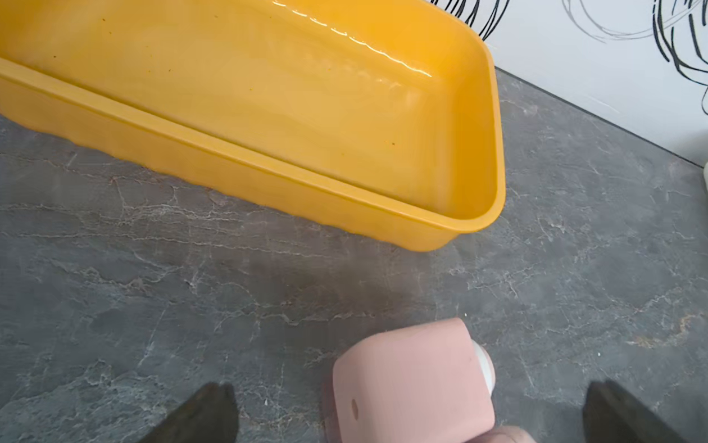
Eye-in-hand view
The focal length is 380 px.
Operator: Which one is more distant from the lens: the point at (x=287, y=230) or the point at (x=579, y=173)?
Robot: The point at (x=579, y=173)
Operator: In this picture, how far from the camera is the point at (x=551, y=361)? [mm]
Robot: 301 millimetres
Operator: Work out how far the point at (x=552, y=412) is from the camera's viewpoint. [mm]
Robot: 282 millimetres
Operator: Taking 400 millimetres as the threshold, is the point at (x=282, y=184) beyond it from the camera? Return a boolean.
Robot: False
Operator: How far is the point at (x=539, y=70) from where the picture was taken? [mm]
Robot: 523 millimetres
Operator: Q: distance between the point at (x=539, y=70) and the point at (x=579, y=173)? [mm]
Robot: 184 millimetres
